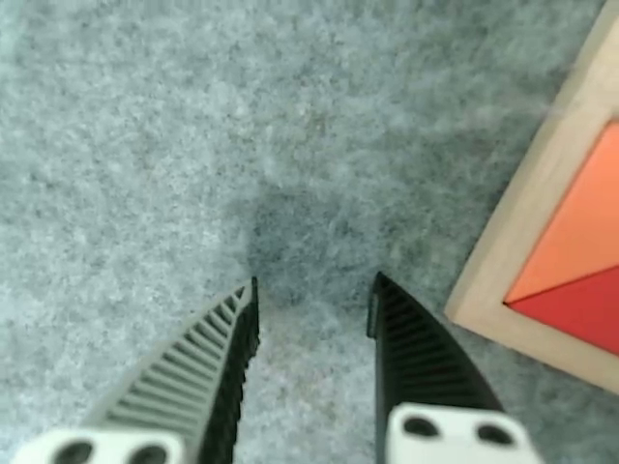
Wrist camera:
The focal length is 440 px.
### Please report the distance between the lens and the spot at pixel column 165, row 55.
4.1 inches

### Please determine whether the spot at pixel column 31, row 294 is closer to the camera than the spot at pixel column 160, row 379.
no

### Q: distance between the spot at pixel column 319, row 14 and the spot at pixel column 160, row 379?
3.4 inches

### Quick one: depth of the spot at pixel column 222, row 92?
4.1 inches

